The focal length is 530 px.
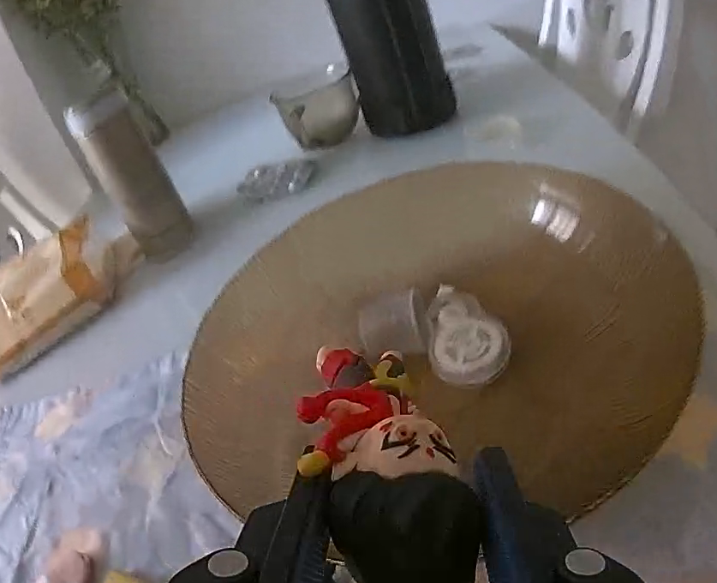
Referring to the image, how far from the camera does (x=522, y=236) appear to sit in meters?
0.33

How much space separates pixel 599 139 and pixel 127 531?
1.737 feet

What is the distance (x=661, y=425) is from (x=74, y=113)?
1.776 feet

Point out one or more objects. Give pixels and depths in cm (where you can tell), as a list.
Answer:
- crumpled pastel-patterned cloth (50, 491): 34.3 cm
- clear little cup (389, 320)
- small figurine (363, 405): 12.8 cm
- white ribbed round lid (466, 341): 30.9 cm
- amber plate (564, 234): 30.3 cm

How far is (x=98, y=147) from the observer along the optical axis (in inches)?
18.84

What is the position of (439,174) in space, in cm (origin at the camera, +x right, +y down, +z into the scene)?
(5.5, -8.1, 35.4)

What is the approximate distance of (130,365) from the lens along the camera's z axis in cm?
42.9

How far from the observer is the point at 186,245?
22.23 inches

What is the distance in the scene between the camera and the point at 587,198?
11.44 inches

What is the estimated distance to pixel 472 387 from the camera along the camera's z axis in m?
0.30

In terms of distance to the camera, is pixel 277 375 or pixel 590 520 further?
pixel 277 375

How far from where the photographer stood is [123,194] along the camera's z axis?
51.5 centimetres

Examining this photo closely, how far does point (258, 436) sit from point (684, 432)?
0.23 metres

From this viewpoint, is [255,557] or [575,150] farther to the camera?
[575,150]

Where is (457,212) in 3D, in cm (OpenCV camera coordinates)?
(6.7, -5.4, 35.4)

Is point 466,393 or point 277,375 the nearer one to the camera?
point 466,393

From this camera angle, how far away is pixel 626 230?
26.0cm

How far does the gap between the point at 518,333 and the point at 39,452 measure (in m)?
0.40
